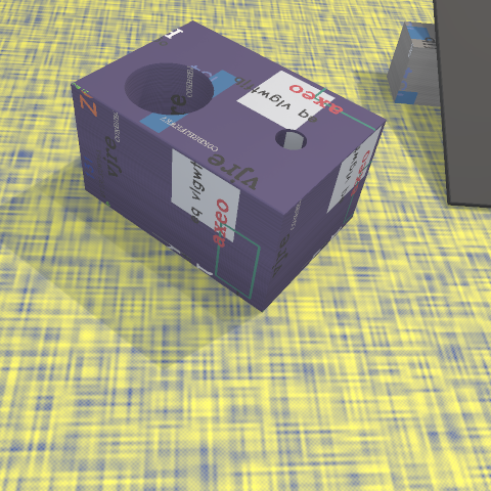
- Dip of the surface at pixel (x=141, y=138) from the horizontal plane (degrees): 90
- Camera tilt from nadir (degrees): 41
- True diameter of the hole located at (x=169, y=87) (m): 0.043
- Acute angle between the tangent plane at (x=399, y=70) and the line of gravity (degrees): 0
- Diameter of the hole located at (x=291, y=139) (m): 0.015
